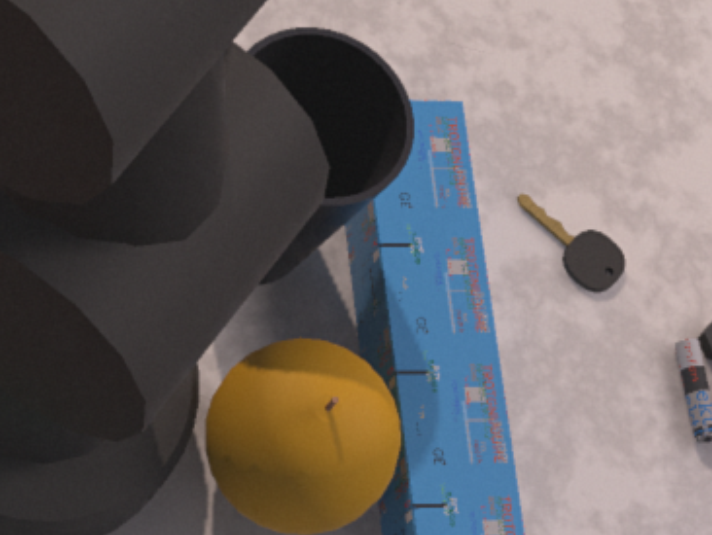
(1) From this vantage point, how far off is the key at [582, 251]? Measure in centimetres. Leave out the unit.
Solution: 100
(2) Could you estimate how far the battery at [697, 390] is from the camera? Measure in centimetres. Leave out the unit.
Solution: 98
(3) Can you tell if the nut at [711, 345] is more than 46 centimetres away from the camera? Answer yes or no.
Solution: yes
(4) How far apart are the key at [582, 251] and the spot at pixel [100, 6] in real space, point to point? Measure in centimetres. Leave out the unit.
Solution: 46
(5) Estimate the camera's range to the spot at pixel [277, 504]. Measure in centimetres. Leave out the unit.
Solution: 86
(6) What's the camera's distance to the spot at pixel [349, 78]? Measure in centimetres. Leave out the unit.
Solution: 89
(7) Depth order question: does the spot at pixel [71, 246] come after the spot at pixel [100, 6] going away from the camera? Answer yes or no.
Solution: yes
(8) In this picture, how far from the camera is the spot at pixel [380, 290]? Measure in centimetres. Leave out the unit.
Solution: 93
